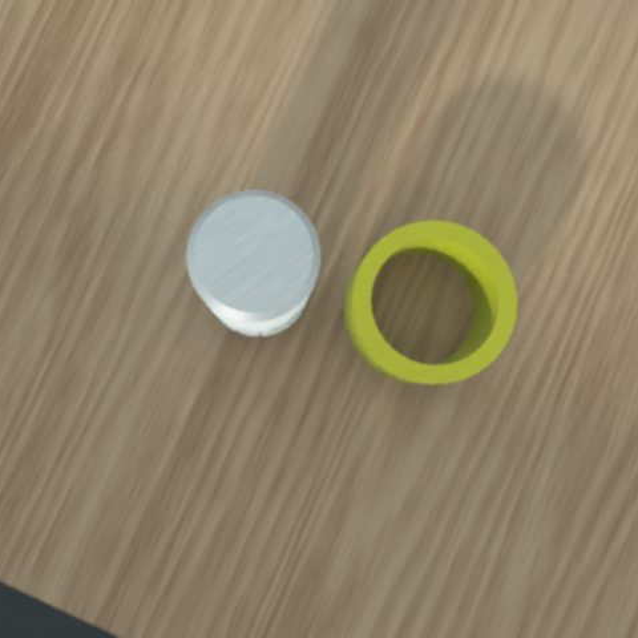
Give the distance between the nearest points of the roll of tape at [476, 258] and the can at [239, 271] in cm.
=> 2.5cm.
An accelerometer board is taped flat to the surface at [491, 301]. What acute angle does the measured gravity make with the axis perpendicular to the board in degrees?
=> 90°.
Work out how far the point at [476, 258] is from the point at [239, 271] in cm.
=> 16.1cm.
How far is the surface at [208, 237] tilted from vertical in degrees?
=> 90°.
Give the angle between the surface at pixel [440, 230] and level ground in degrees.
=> 0°.
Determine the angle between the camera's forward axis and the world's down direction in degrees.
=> 6°.
